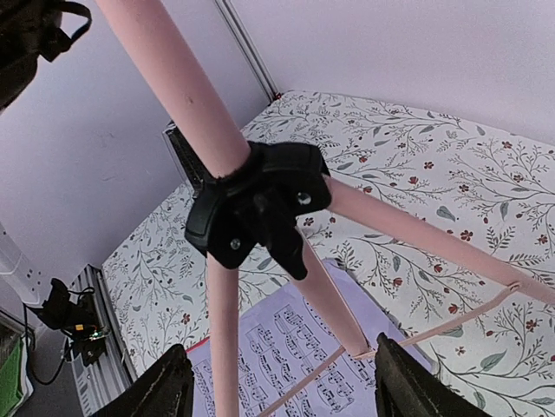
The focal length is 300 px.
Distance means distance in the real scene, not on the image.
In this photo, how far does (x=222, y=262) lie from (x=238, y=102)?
0.777 meters

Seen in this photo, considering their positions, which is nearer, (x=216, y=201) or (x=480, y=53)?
(x=216, y=201)

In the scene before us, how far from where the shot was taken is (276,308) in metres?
0.378

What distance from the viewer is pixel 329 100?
2.250 feet

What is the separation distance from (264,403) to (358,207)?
0.290m

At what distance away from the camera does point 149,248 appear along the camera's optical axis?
60.4 centimetres

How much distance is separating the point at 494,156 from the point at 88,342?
80.7 cm

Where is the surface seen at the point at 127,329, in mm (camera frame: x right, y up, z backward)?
(-283, -228, -469)

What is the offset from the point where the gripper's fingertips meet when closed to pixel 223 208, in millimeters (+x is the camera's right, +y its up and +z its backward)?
(-24, 52, -26)

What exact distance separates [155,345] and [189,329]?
7.5cm

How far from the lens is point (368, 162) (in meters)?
0.487

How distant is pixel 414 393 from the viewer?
62 mm

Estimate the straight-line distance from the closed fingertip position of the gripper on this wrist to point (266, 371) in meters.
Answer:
0.276

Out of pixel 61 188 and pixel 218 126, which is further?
pixel 61 188

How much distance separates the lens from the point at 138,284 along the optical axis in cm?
53.9

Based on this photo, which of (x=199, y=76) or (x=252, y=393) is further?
(x=252, y=393)

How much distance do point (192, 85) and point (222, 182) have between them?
41 mm

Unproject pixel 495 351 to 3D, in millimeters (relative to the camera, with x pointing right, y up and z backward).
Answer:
(226, -150, -225)

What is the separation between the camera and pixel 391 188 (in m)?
0.429

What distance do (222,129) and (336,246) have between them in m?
0.328

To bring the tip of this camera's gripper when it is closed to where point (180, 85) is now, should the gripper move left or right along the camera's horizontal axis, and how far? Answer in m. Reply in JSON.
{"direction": "left", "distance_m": 0.036}

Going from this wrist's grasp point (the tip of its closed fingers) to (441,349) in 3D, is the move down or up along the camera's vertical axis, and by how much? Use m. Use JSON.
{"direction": "down", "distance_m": 0.099}

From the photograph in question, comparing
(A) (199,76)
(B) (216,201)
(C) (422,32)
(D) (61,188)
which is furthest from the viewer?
(D) (61,188)

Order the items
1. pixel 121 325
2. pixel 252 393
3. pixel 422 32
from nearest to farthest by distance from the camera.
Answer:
pixel 252 393 < pixel 422 32 < pixel 121 325

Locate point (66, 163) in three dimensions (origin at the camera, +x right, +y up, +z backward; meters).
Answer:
(-0.511, 0.104, -0.580)

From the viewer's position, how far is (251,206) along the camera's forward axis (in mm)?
120

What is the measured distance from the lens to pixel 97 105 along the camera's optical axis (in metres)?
0.584
